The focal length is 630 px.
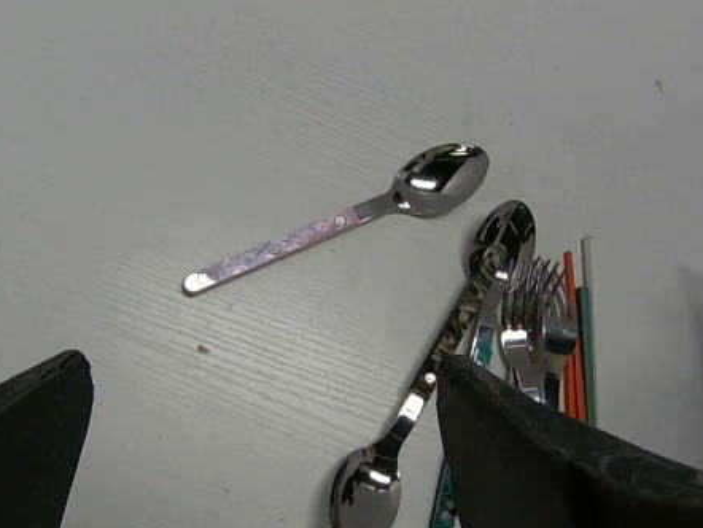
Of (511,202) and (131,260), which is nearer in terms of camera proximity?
(131,260)

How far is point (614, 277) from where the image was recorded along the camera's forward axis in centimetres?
44.7

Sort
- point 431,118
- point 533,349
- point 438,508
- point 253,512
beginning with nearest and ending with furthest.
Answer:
point 253,512 < point 438,508 < point 533,349 < point 431,118

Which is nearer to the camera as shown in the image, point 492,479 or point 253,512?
point 492,479

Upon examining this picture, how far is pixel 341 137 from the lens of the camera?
1.367 feet

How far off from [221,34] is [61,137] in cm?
12.8

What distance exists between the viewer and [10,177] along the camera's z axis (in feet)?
1.13

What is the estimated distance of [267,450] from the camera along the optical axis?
0.34 metres

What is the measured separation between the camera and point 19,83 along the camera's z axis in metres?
0.36

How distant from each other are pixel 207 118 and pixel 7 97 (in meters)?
0.12

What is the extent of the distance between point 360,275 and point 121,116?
0.580 feet

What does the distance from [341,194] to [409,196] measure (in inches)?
1.69

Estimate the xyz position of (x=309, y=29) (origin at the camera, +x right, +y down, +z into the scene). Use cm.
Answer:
(-3.0, -16.1, 43.6)

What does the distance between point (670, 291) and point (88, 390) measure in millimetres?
424

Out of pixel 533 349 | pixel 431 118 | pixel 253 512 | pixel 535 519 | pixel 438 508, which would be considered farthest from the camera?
pixel 431 118

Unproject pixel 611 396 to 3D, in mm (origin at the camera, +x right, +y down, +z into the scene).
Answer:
(167, 86, 418)

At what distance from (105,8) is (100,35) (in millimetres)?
21

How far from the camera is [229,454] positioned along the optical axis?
0.34 m

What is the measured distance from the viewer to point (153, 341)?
0.34m

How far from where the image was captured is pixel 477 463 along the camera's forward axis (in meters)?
0.12

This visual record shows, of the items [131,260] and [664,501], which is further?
[131,260]

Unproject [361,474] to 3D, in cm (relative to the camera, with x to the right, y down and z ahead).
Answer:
(0.5, 11.5, 33.6)

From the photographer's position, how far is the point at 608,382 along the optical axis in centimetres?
42.0
